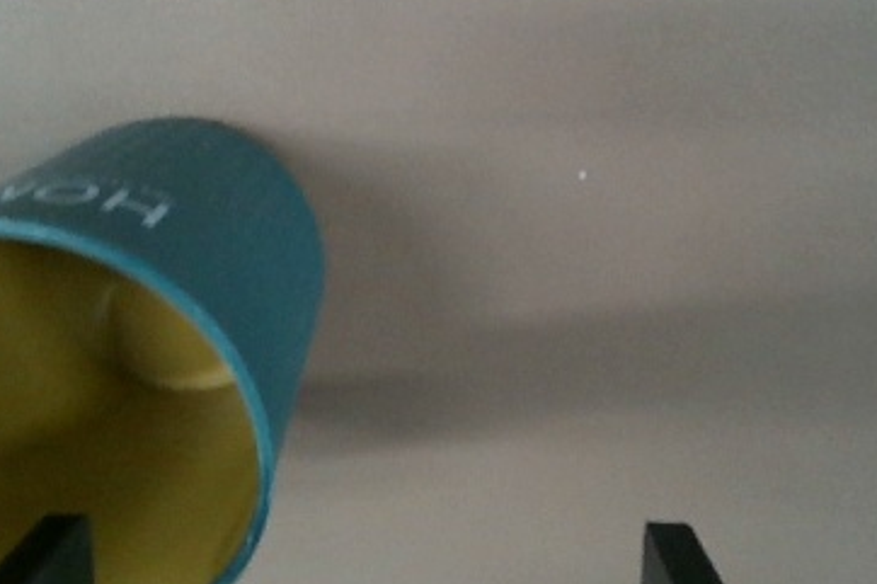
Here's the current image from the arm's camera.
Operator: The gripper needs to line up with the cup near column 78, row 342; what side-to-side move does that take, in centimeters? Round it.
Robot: Relative to the jaws, the side-to-side position of the cup near column 78, row 342 is 8 cm to the left.
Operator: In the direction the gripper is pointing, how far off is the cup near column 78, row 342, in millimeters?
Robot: The along-axis distance from the fingertips to the cup near column 78, row 342 works out to 85 mm.
